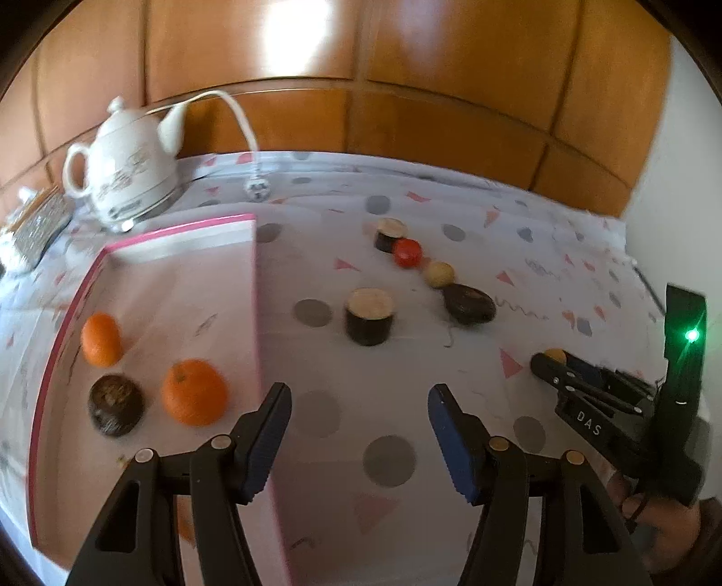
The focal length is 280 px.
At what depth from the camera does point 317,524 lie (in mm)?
113

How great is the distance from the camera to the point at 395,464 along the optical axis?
0.141m

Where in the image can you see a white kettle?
[123, 177]

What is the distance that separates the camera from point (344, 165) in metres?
0.407

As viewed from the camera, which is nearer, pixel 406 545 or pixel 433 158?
pixel 406 545

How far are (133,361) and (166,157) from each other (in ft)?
0.985

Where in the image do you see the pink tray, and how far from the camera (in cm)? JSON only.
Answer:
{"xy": [150, 287], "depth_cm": 20.5}

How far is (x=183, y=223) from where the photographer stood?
0.263 m

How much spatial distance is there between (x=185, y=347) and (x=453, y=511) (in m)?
0.207

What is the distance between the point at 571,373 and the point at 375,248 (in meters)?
0.216

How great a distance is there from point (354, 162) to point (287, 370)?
0.373 meters

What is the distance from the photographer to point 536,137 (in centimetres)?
37.6

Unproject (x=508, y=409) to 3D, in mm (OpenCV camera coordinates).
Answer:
(110, 70, 173)

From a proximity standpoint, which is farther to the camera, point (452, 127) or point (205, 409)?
point (452, 127)

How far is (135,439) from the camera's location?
0.120 metres

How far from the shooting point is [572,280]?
0.310 m

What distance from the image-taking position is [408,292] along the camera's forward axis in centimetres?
24.3

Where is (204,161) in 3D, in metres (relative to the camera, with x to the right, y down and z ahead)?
(-0.260, -0.257, 0.362)

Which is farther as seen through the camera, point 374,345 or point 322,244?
point 322,244
